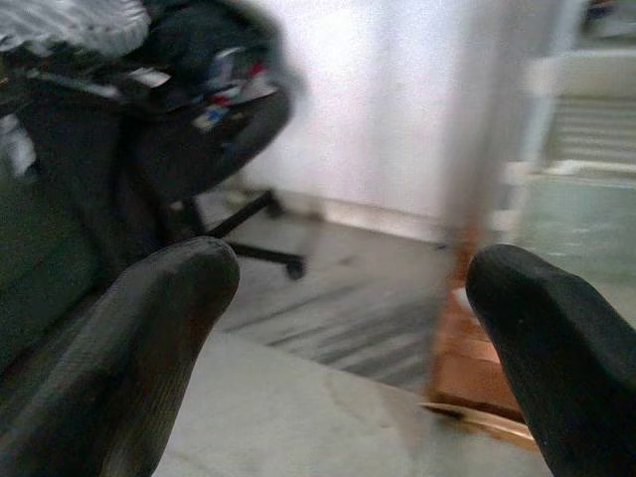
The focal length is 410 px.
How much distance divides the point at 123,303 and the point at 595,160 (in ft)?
2.274

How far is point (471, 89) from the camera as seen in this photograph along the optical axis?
0.917m

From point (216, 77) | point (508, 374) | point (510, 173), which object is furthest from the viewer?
point (216, 77)

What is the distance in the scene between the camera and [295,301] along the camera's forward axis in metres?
1.061

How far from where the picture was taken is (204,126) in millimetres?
776

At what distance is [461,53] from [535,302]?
3.122 feet

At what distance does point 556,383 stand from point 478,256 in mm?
35

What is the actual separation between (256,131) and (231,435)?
2.062 ft

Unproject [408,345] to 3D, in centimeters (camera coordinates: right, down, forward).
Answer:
(20.4, 24.8, 94.0)

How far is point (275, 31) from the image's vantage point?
1.017m

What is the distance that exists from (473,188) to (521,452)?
1.994 feet

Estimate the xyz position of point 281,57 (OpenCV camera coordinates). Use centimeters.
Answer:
(-10.1, -47.0, 105.0)

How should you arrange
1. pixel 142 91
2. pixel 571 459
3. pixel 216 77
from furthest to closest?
pixel 216 77
pixel 142 91
pixel 571 459

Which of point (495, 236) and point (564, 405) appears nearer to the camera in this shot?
point (564, 405)

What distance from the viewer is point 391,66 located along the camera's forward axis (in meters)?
0.954

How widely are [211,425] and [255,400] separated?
100 mm

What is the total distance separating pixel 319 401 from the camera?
853 millimetres

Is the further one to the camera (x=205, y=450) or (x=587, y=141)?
(x=205, y=450)

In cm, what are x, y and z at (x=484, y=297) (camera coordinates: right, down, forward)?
(3.7, 1.4, 9.3)

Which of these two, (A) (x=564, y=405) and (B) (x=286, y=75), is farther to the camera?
(B) (x=286, y=75)

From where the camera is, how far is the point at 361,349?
3.087 feet

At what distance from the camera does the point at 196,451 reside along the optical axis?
0.799 meters

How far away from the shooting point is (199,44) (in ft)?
2.788
